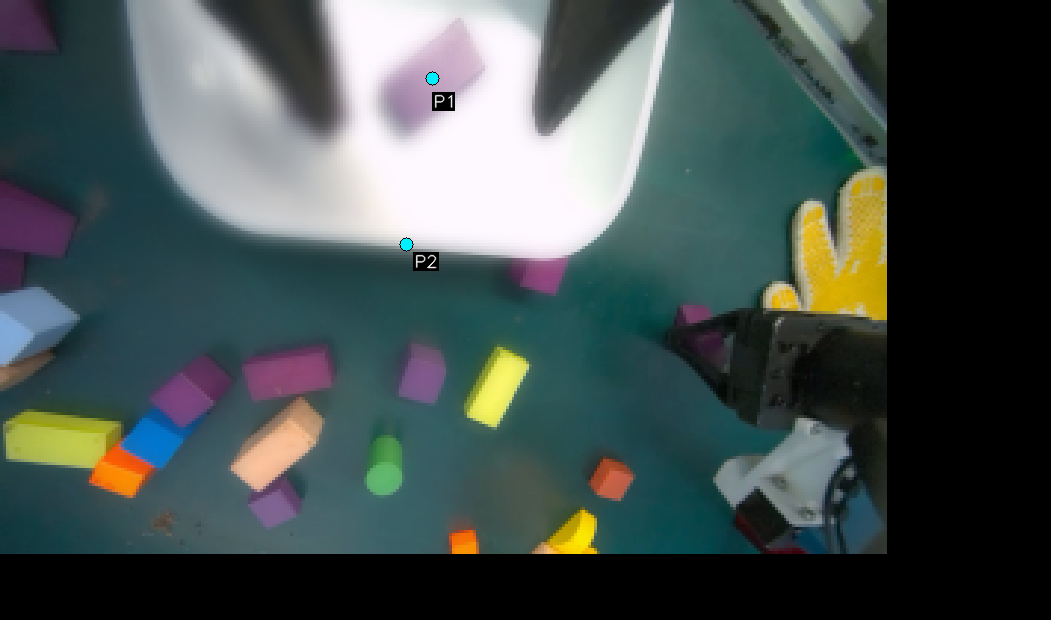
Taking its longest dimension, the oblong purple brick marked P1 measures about 6.4 cm.
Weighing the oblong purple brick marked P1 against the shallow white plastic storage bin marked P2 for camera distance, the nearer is the shallow white plastic storage bin.
